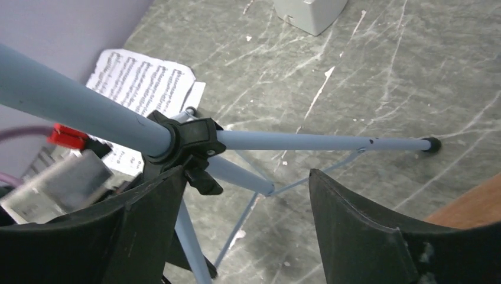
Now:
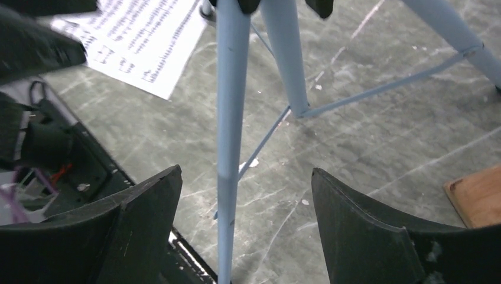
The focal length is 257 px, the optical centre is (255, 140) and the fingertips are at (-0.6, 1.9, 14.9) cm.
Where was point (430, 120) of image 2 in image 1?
[377, 180]
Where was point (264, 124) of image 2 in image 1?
[246, 200]
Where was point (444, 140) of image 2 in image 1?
[390, 196]
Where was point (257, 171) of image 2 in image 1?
[245, 241]
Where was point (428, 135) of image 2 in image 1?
[377, 193]
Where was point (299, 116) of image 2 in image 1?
[268, 195]
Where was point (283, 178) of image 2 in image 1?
[267, 244]
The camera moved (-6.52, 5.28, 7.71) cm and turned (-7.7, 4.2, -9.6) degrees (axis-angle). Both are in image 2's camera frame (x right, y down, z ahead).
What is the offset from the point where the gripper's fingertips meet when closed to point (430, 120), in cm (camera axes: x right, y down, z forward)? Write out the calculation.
In image 1: (377, 180)
Lens distortion: small
Corrected for the turn = (377, 180) rotated by (7.7, -4.2, 9.6) degrees = (348, 162)
Disparity in x = 348 − 430 = -82 px
Pixels from centre = 348 − 255 = 93 px
Depth = (focal length × move right − pixels from centre × move ahead) ÷ disparity = (257 × (-6.52) − 93 × 7.71) ÷ (-82) = (-1675.64 − 717.03) ÷ (-82) = -2392.67 ÷ (-82) = 29.2 cm
Right of the camera ≈ 20.2 cm
Down from the camera ≈ -2.4 cm
From the fingertips = (right, down, depth) − fingertips = (20.2, -2.4, 29.2) − (-0.6, 1.9, 14.9) = (20.8, -4.3, 14.3) cm
Between the fingers? no
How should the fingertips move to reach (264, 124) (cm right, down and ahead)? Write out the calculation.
In image 1: (246, 200)
Lens distortion: small
Corrected for the turn = (246, 200) rotated by (7.7, -4.2, 9.6) degrees = (221, 161)
Disparity in x = 221 − 264 = -43 px
Pixels from centre = 221 − 255 = -34 px
Depth = (focal length × move right − pixels from centre × move ahead) ÷ disparity = (257 × (-6.52) − (-34) × 7.71) ÷ (-43) = (-1675.64 − (-262.14)) ÷ (-43) = -1413.5 ÷ (-43) = 32.9 cm
Right of the camera ≈ 1.3 cm
Down from the camera ≈ -2.1 cm
From the fingertips = (right, down, depth) − fingertips = (1.3, -2.1, 32.9) − (-0.6, 1.9, 14.9) = (1.9, -4.0, 18.0) cm
Between the fingers? no
